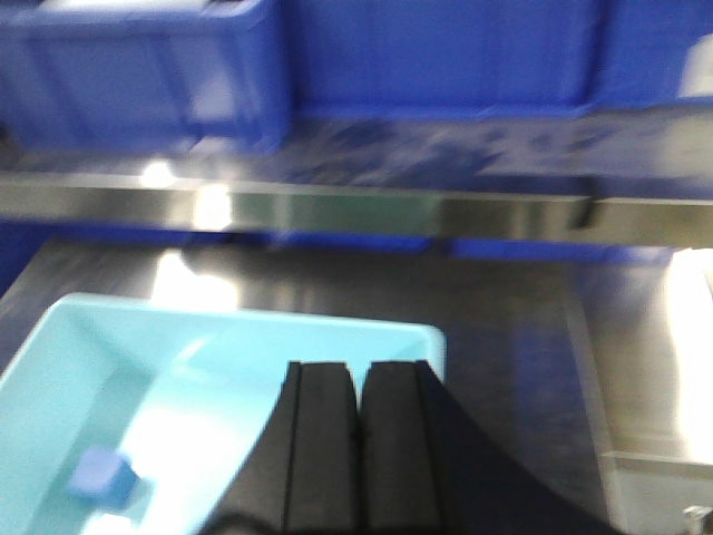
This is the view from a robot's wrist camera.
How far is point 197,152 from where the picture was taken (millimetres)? Around 606 millimetres.
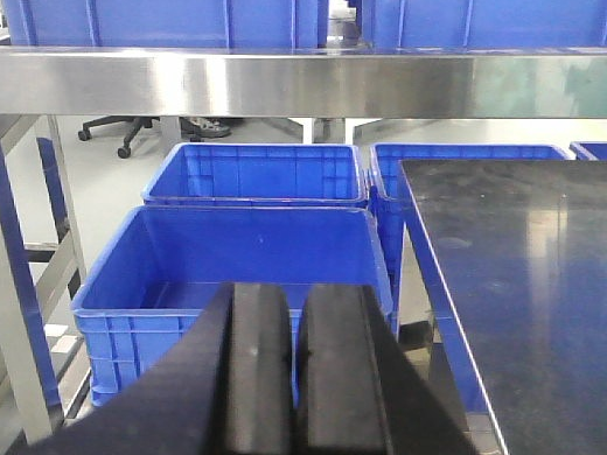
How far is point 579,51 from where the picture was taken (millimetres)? Around 528 millimetres.
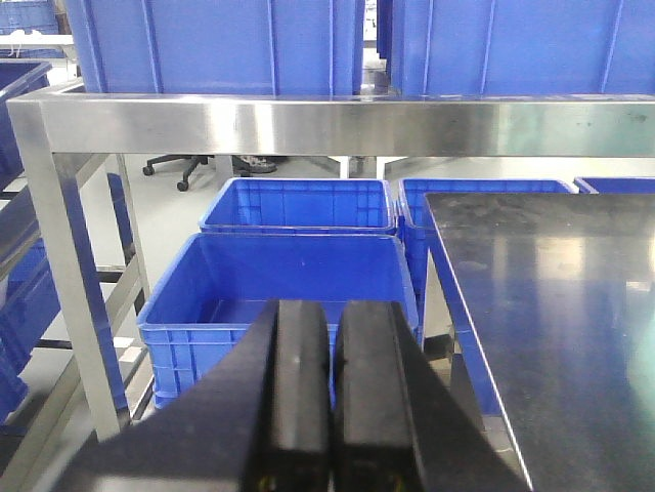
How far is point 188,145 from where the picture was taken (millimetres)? Around 545 millimetres.
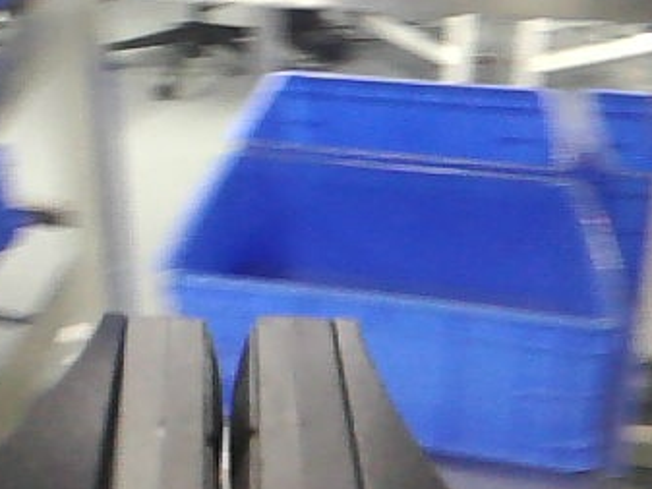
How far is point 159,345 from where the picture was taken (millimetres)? Around 105 millimetres.
